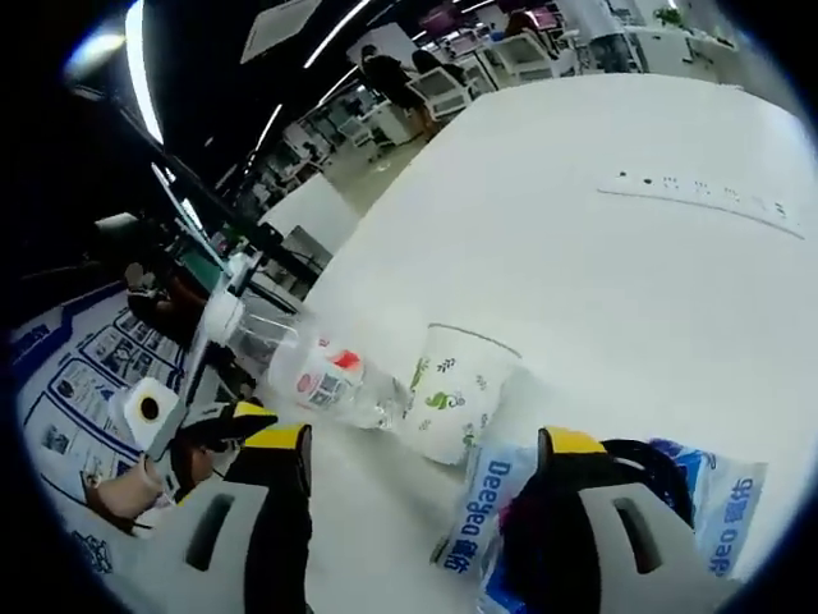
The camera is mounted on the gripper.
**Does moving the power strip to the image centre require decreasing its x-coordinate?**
Yes

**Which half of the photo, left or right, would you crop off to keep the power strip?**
Left

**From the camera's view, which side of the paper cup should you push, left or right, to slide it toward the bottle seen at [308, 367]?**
Right

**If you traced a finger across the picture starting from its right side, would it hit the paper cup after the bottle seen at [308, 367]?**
No

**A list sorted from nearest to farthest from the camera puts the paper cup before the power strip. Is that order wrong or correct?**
Correct

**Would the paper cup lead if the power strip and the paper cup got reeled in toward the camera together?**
Yes

